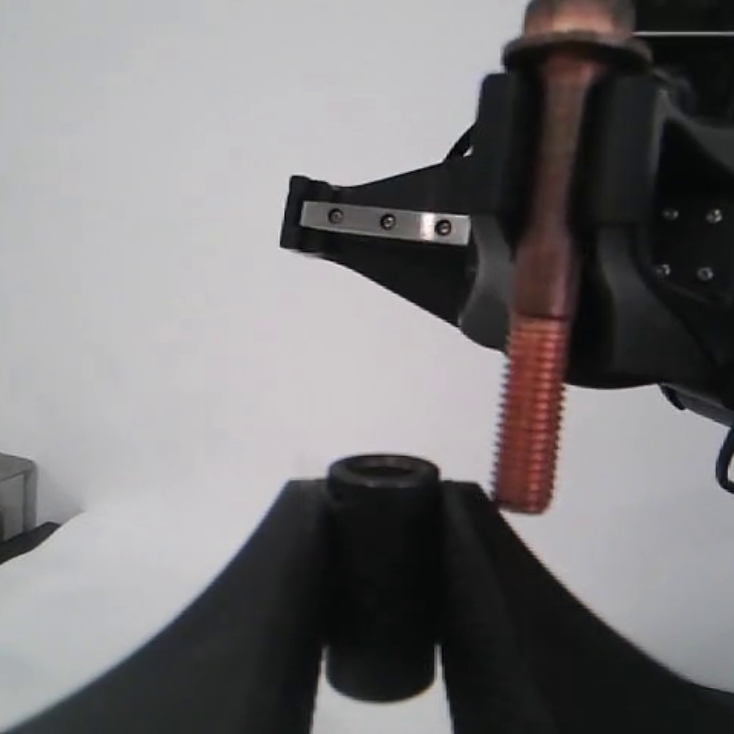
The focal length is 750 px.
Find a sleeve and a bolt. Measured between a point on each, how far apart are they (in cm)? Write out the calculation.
Sleeve: pixel (384, 571), depth ≈ 10.2 cm
Bolt: pixel (537, 369), depth ≈ 13.4 cm
Gap in the image plane ≈ 3.8 cm
Depth gap = 13.4 - 10.2 = 3.2 cm
Total distance = √(gap in the image plane² + depth gap²) = √(3.8² + 3.2²) = 5.0 cm
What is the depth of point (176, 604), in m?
0.682
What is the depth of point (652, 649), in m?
0.683
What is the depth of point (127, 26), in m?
0.722
